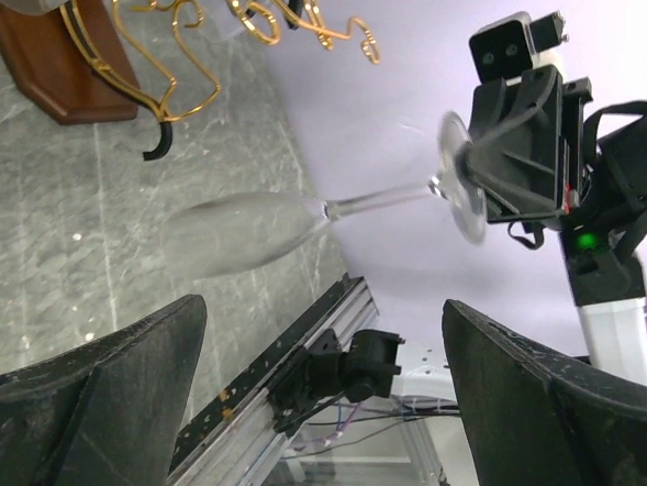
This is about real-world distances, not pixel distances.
distance between pixel (208, 335) and pixel (364, 119) = 48.7 centimetres
pixel (490, 413) distance from viewpoint = 10.3 centimetres
pixel (208, 335)-pixel (477, 352) closer to camera = Pixel (477, 352)
measured depth of pixel (527, 28) = 31.0 centimetres
pixel (490, 413) → pixel (640, 209) length = 31.2 centimetres
pixel (640, 209) distance from viewpoint = 32.9 centimetres
pixel (364, 119)/pixel (37, 434) farther from lens = Pixel (364, 119)
pixel (477, 352) to pixel (527, 28) dist = 28.9 centimetres
